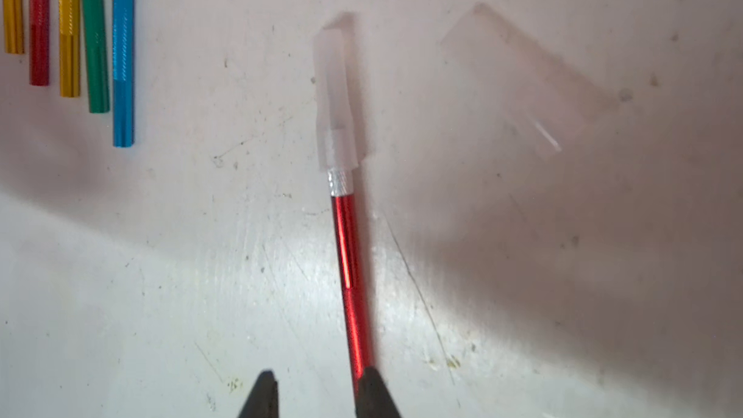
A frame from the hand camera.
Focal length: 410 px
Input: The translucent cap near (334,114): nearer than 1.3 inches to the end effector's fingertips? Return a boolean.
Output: False
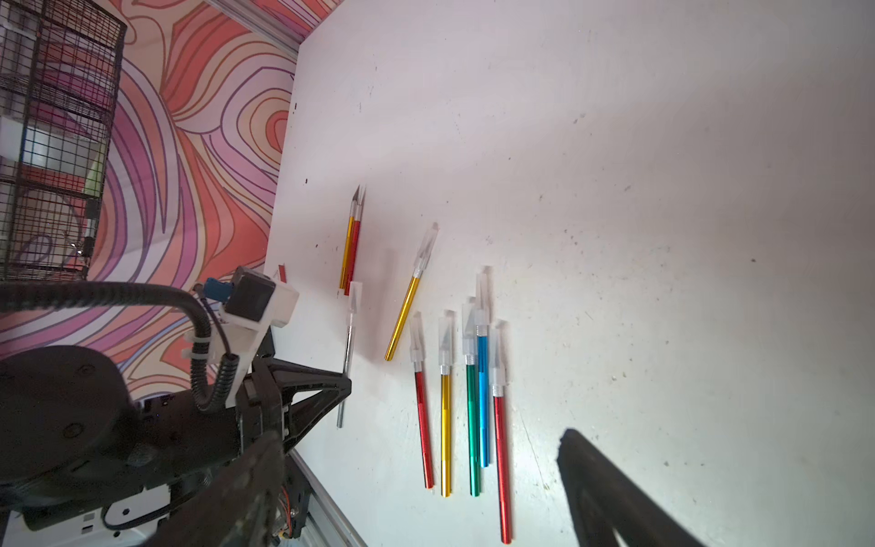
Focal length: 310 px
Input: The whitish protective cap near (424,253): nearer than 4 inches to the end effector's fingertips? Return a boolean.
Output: False
